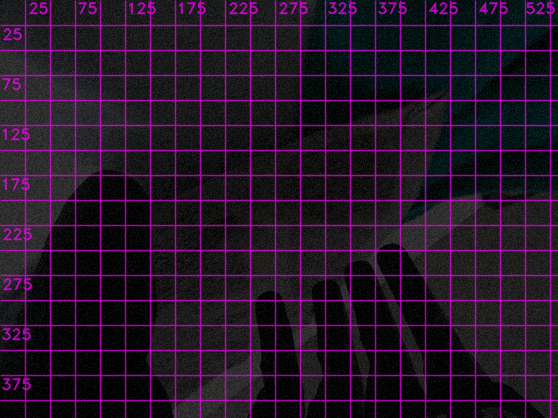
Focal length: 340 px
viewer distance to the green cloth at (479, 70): 15.3 cm
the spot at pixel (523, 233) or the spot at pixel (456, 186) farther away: the spot at pixel (523, 233)
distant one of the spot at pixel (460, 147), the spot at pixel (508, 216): the spot at pixel (508, 216)
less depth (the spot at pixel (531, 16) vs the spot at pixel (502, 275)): the spot at pixel (531, 16)
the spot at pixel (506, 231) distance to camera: 53.7 cm
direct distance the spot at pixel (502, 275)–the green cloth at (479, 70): 48.5 cm
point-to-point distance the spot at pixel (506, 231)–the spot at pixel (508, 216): 2.4 cm
